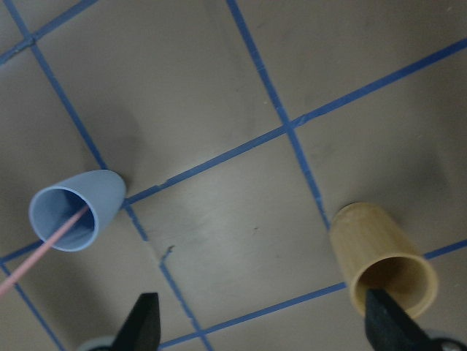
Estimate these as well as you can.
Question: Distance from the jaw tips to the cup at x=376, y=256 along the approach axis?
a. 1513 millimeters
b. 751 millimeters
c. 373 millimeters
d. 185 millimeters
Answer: d. 185 millimeters

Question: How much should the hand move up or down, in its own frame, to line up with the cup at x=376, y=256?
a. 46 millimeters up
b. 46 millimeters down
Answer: b. 46 millimeters down

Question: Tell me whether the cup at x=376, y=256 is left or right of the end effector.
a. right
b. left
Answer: a. right

